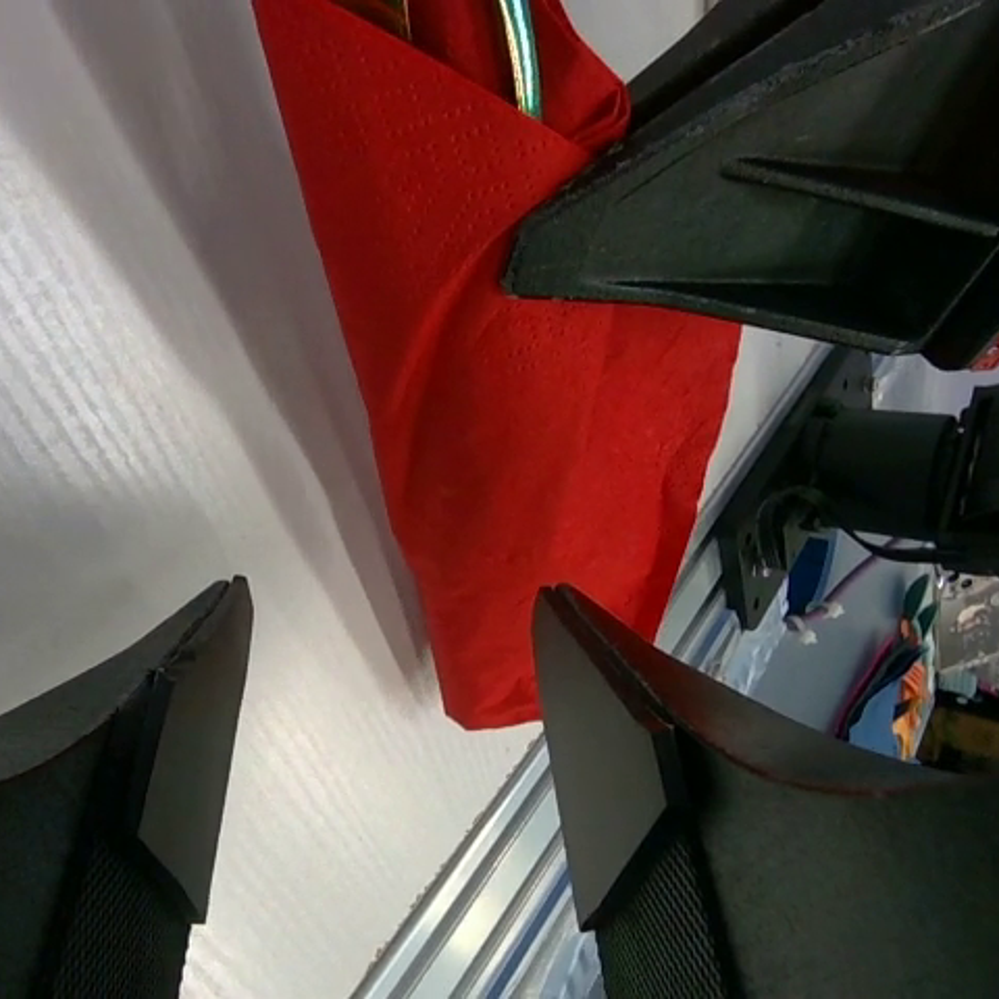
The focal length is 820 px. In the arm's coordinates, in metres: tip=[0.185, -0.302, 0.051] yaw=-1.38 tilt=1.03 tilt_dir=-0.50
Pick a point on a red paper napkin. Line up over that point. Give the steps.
Red paper napkin: pixel (546, 431)
Going straight down, the gripper lands at: (253, 568)
Offset right in the image ~ 0.025 m
Offset up in the image ~ 0.031 m
Image right, in the arm's axes = (cos(yaw), sin(yaw)) = (cos(-1.38), sin(-1.38)) = (0.190, -0.982)
Image up, in the arm's axes = (-sin(yaw), cos(yaw)) = (0.982, 0.190)
Move = offset right * image right + offset up * image up = 0.025 * (0.190, -0.982) + 0.031 * (0.982, 0.190) = (0.035, -0.019) m
New position = tip + move = (0.185, -0.302) + (0.035, -0.019) = (0.220, -0.321) m
Length of the move = sqrt(0.035**2 + (-0.019)**2) = 0.040 m
Lined up to begin with (within 0.02 m)? 0.040 >= 0.02, so no
